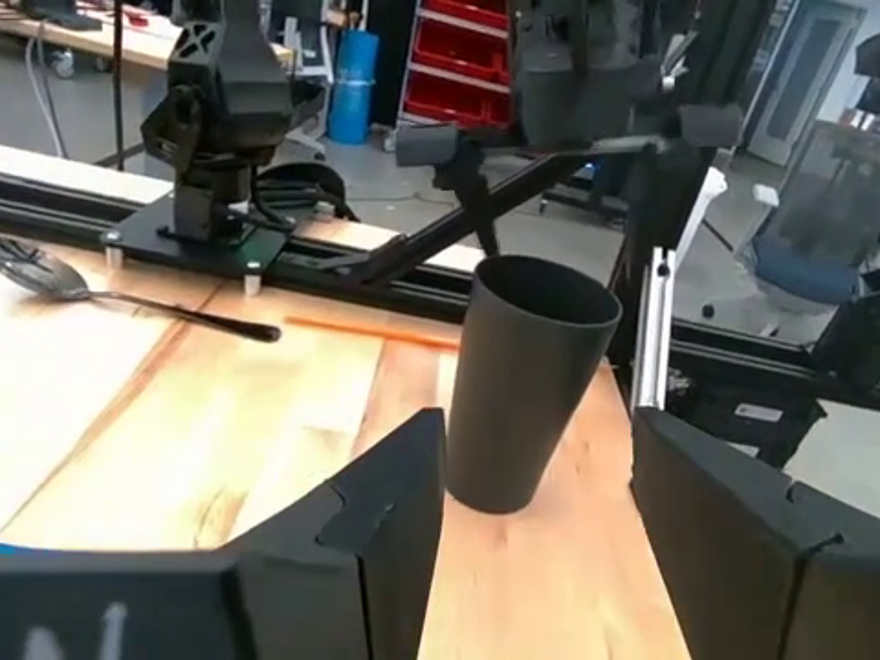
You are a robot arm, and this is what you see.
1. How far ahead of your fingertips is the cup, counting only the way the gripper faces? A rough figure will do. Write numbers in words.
Sixteen centimetres.
